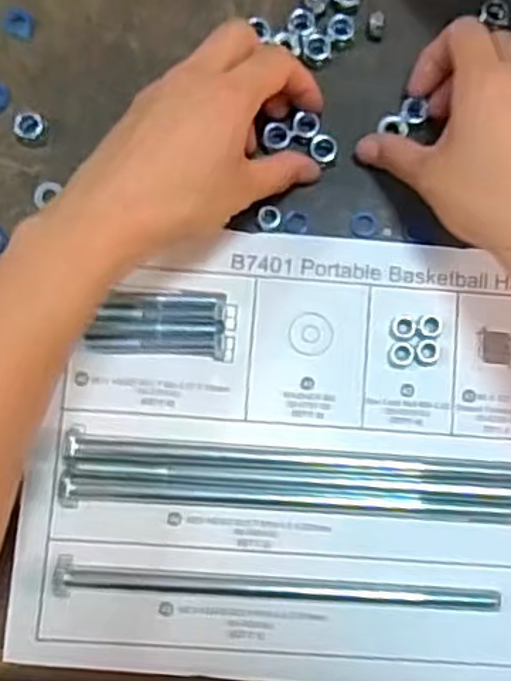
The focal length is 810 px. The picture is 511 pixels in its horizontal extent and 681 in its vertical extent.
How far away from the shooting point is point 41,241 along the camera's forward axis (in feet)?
1.152

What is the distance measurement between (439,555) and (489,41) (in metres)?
0.256

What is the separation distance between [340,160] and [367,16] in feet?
0.269

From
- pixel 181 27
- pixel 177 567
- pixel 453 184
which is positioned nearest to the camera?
pixel 453 184

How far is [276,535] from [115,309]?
0.465 ft

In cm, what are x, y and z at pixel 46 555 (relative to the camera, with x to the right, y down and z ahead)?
(-10.2, 10.7, 41.5)

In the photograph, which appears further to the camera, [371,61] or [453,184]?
[371,61]

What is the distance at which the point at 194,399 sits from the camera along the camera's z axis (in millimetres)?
424

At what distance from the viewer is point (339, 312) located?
42.7cm

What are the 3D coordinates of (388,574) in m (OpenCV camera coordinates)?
(0.068, 0.119, 0.406)

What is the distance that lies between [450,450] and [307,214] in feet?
0.478

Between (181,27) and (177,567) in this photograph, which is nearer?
(177,567)

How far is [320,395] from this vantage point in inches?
16.54

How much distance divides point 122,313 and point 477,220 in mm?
184

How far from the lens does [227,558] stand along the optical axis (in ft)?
1.346

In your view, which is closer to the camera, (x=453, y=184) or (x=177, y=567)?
(x=453, y=184)

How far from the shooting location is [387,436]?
41.5 centimetres

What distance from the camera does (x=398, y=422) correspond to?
1.364 feet

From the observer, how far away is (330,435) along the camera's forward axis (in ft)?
1.368

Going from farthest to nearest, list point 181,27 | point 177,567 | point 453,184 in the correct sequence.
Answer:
point 181,27
point 177,567
point 453,184

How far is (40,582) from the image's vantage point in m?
0.414

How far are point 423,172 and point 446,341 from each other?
0.091 metres

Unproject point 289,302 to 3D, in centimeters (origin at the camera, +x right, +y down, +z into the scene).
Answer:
(1.9, -2.0, 42.9)
